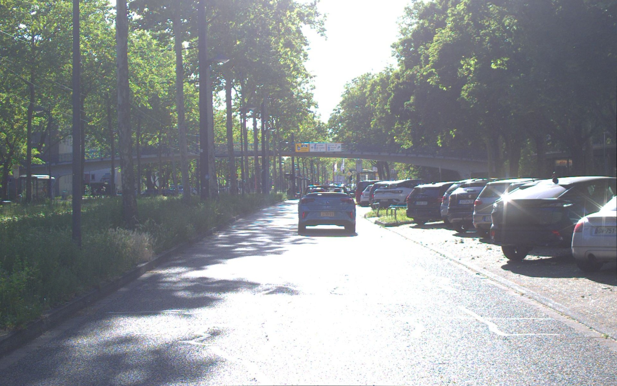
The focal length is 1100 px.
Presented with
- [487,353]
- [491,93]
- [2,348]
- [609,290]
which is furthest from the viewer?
[491,93]

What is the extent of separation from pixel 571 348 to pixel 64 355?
186 inches

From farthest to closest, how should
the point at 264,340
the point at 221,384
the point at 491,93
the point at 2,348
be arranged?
the point at 491,93, the point at 264,340, the point at 2,348, the point at 221,384

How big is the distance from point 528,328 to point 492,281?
589cm

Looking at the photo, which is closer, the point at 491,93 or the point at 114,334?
the point at 114,334

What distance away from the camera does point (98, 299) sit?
43.8ft

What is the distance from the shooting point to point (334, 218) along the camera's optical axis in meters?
32.9

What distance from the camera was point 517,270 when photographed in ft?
62.5

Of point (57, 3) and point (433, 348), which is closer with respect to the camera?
point (433, 348)

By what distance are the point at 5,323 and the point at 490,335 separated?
4814 mm

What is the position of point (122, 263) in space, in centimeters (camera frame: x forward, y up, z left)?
(1636, -110, 273)

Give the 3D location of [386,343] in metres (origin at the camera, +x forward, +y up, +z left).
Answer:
(10.66, -1.48, -0.77)

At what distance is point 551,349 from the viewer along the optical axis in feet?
33.7

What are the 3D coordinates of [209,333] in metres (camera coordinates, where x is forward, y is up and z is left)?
(11.19, -1.46, 0.99)

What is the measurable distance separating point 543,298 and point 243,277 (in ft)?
17.5

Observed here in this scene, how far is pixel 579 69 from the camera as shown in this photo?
29.8 meters

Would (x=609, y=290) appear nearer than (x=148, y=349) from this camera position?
No

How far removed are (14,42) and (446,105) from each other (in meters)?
22.8

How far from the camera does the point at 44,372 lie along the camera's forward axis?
9002mm

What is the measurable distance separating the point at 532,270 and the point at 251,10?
111 feet

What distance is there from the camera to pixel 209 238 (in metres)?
28.3

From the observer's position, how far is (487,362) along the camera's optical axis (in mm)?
9661

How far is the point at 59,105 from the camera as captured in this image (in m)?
71.9
